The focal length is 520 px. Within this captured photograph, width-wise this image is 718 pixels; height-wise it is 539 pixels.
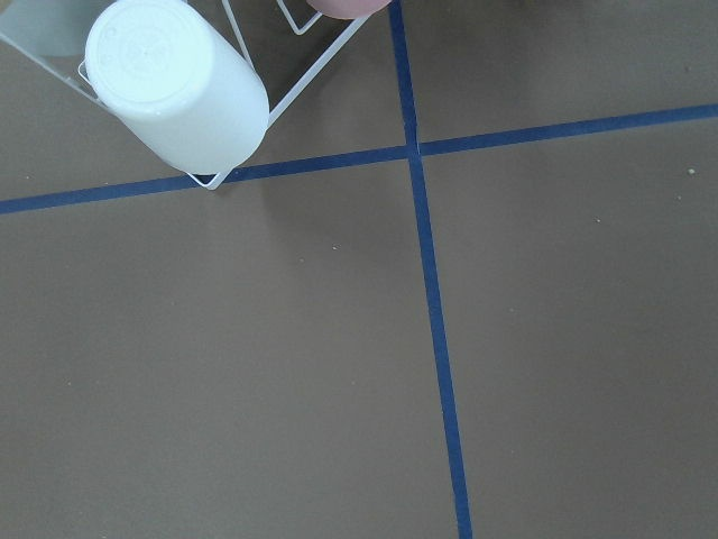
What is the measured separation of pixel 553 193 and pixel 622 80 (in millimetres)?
97

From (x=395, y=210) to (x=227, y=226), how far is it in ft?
0.41

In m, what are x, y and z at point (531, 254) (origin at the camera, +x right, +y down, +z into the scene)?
(0.125, -0.013, 0.380)

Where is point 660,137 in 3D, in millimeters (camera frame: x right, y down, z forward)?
(219, -98, 378)

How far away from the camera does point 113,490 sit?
388mm

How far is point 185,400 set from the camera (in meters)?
0.39

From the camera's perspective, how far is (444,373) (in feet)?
1.25

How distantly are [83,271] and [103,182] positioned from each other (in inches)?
2.69

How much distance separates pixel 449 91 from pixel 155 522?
0.39 m

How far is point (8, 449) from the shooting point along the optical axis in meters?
0.39

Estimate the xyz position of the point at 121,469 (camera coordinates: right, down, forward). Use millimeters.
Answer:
(-177, 147, 388)

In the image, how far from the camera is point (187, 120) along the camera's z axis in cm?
23.7

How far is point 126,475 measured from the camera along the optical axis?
0.39 meters

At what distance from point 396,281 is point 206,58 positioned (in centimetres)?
20.7

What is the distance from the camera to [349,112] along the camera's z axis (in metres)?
0.39

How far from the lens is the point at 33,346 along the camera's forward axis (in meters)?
0.39

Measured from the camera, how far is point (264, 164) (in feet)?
1.27

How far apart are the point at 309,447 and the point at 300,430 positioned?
1.4cm
